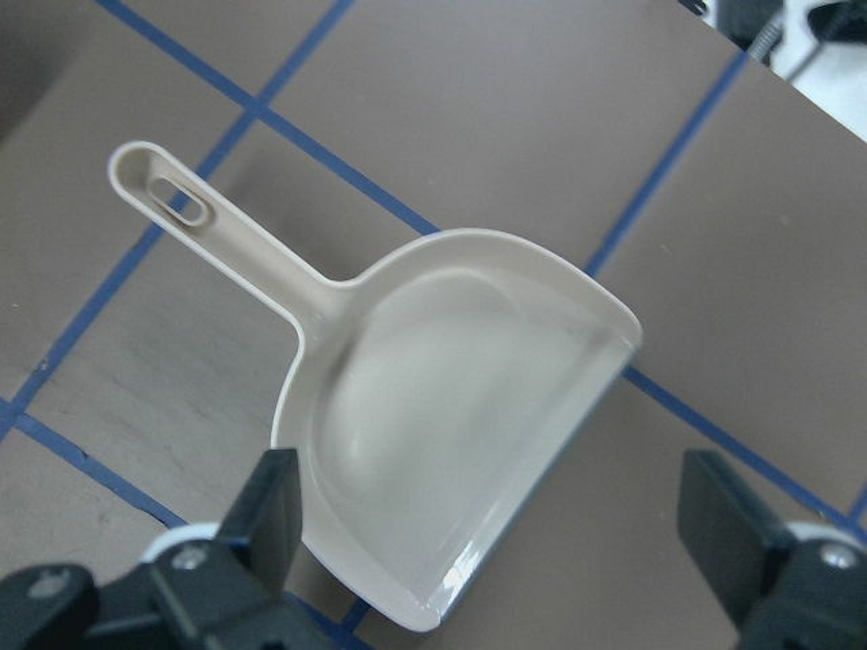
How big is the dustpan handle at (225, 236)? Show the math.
Real span ≈ 16.9 cm
Opposite edges: (114, 152), (331, 316)
Apparent span = √((331 − 114)² + (316 − 152)²) = 272 px
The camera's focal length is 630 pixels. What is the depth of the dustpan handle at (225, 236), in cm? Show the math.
Depth = focal length × real span ÷ apparent span = 630 × 16.9 ÷ 272 = 39.1 cm
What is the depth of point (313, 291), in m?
0.388
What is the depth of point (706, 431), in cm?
40.5
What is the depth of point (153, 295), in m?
0.384
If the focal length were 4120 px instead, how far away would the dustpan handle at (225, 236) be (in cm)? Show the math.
Depth = focal length × real span ÷ apparent span = 4120 × 16.9 ÷ 272 = 256.0 cm
